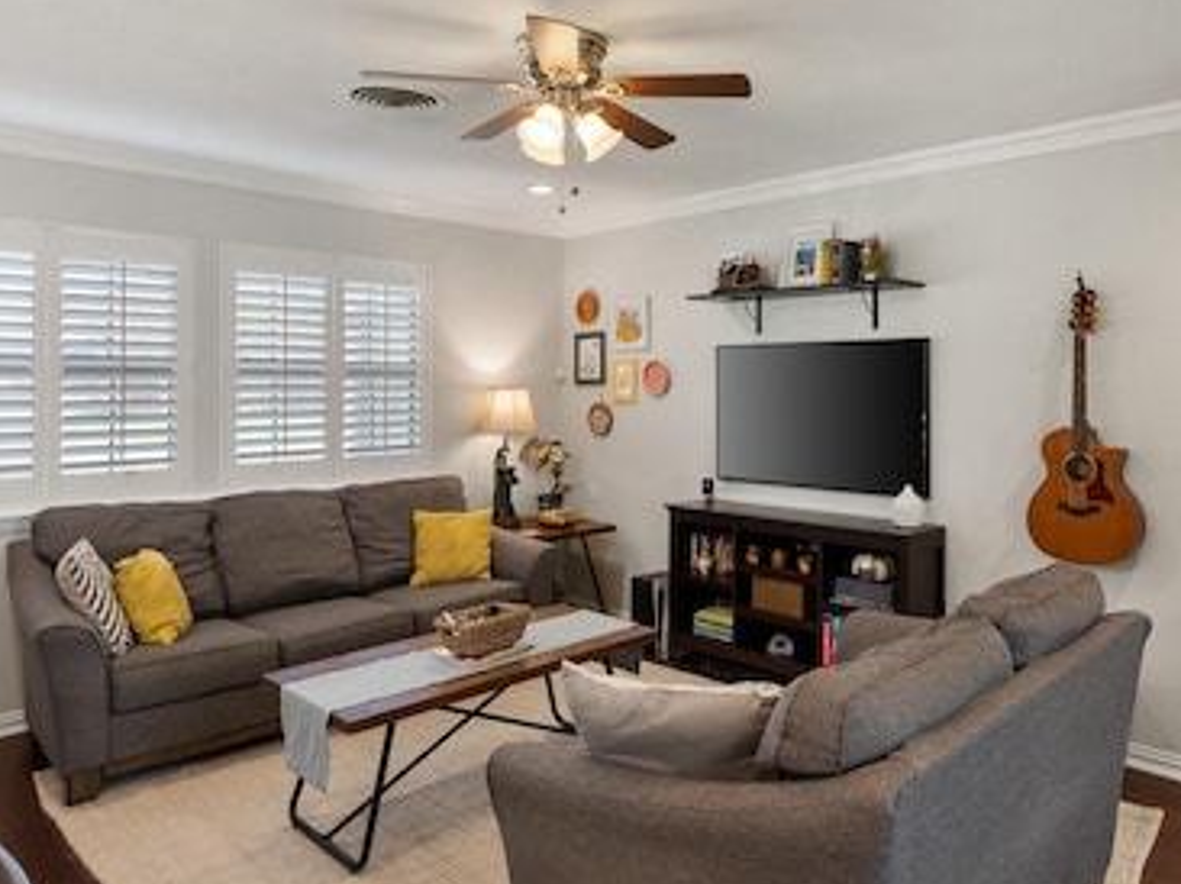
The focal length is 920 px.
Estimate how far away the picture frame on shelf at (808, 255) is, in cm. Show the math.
Edge pixels: (810, 225), (809, 286)
Actual size ≈ 29.6 cm
Size in the image = sqrt((810 - 809)^2 + (286 - 225)^2) = 61 px
Distance from the camera = focal length * actual size / size in the image = 920 * 29.6 / 61 = 446.4 cm
